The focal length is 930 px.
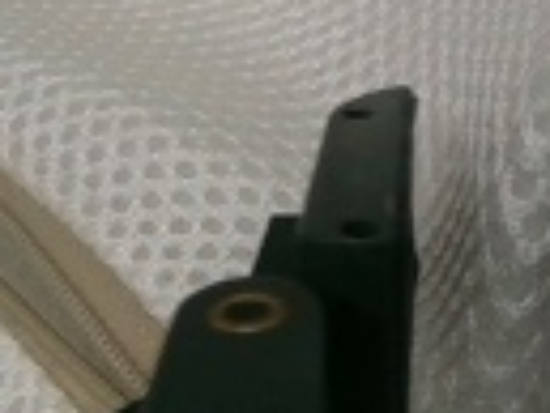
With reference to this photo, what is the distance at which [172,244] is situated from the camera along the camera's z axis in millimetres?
112

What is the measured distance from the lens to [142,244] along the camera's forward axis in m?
0.114

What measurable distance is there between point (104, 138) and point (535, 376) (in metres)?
0.065

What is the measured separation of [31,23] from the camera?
0.156m

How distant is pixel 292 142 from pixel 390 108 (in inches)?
1.04

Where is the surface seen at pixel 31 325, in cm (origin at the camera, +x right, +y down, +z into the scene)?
(-2.9, 1.4, 12.0)

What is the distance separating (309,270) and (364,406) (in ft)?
0.042

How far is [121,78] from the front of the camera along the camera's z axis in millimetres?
138

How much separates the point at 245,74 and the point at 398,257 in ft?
0.231

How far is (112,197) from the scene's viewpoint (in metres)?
0.120

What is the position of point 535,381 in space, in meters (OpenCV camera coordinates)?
(0.026, 0.018, 0.092)

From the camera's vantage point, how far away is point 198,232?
11.2 cm

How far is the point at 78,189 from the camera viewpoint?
123mm

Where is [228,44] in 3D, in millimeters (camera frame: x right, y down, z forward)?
(-7, -26, 149)

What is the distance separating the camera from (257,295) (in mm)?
76

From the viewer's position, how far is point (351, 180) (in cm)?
8.6
